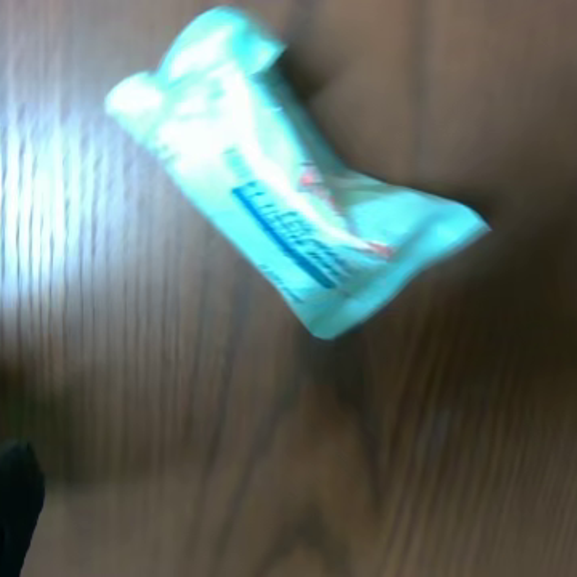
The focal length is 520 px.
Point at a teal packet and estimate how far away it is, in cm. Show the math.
Position in the image: (338, 233)
Opposite edges: (178, 39), (404, 284)
Size in pixels = √((404 − 178)² + (284 − 39)²) = 333 px
Real size ≈ 11.5 cm
Depth = focal length × real size / size in pixels = 520 × 11.5 / 333 = 18.0 cm
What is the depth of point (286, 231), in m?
0.176
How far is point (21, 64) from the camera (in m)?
0.202
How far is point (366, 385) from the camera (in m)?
0.236
